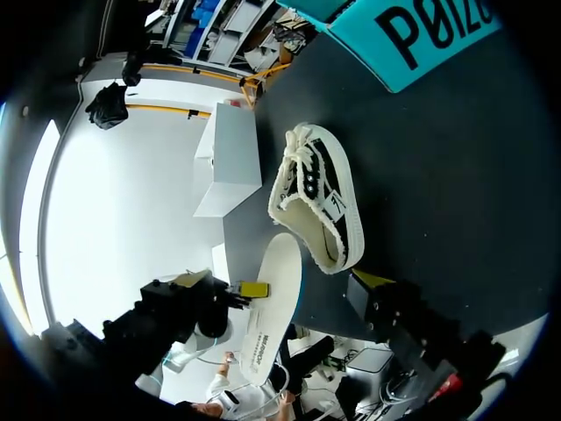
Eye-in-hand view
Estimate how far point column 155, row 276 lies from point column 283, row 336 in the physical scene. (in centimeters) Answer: My estimate is 153.7 cm.
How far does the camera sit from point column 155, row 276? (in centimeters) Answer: Estimated at 121.5 cm.
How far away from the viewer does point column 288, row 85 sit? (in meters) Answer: Looks like 0.417 m.
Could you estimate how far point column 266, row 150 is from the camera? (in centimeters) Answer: Maybe 50.4 cm.
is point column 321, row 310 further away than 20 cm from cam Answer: yes
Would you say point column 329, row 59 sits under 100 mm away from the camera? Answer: no
